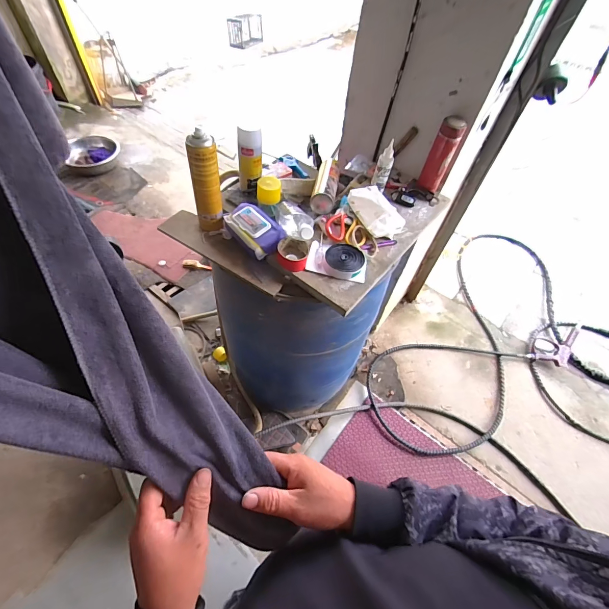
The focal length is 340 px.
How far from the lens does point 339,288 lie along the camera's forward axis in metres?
0.81

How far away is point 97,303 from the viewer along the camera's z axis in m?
0.34

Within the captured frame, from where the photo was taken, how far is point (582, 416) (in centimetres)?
162.2

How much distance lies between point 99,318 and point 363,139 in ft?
3.41

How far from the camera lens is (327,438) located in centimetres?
153.7

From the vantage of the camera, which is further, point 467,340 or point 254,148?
point 467,340

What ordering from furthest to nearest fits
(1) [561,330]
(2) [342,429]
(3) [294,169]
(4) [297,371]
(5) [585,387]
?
(1) [561,330] > (5) [585,387] > (2) [342,429] > (4) [297,371] > (3) [294,169]

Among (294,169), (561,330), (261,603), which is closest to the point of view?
(261,603)

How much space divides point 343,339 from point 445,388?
995 millimetres

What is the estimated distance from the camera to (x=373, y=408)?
1.62 meters

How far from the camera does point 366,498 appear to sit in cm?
39.2

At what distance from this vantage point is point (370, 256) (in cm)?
87.2

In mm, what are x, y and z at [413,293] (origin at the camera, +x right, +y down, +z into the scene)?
(623, -66, 1924)

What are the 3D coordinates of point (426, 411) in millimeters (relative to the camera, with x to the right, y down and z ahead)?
(603, 531, 1668)

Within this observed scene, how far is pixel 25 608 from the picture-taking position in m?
1.17

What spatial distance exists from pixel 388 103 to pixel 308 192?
1.152ft

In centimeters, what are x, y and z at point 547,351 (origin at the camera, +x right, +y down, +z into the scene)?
(133.0, 25.8, 184.5)

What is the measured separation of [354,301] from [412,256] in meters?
1.03

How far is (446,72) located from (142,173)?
2.35m

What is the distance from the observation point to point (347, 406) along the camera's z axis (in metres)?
1.63

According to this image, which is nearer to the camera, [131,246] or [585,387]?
[585,387]

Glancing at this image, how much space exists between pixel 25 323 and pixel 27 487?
1.48m
